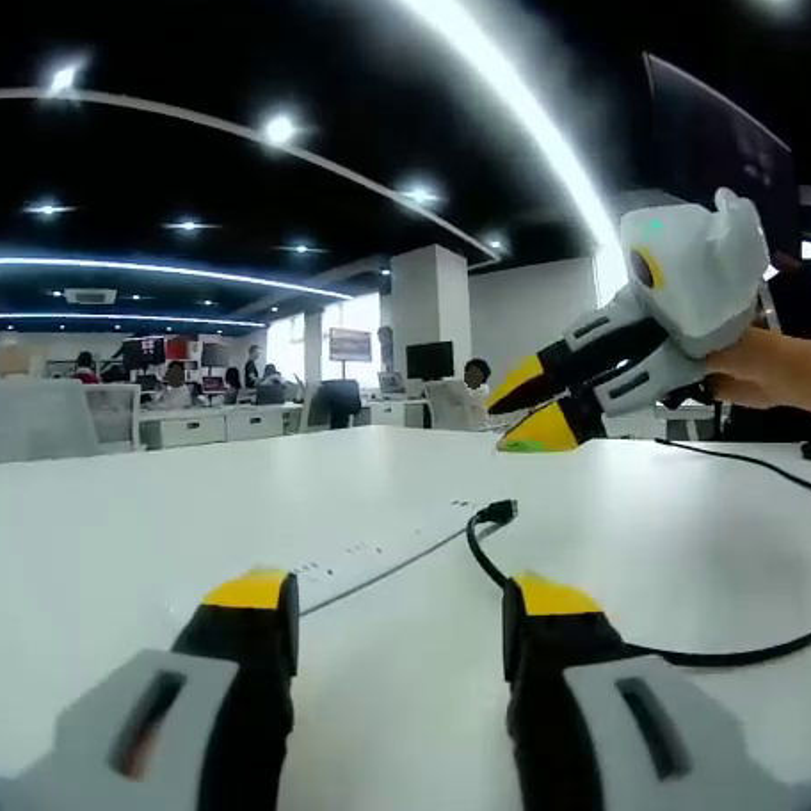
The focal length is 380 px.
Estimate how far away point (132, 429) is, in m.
1.588
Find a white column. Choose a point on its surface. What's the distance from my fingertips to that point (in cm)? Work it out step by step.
Where the fingertips would meet: at (384, 540), depth: about 12.4 cm
White column: at (429, 305), depth: about 430.3 cm
Forward = object depth - fingertip depth = 430.3 - 12.4 = 417.9 cm
Right of the fingertips: about 44.9 cm
Down from the fingertips: about -111.6 cm
Straight-line distance = sqrt(forward^2 + right^2 + down^2) = sqrt(417.9^2 + 44.9^2 + (-111.6)^2) = 434.9 cm
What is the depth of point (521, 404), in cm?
25.3
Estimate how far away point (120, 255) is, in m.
3.774
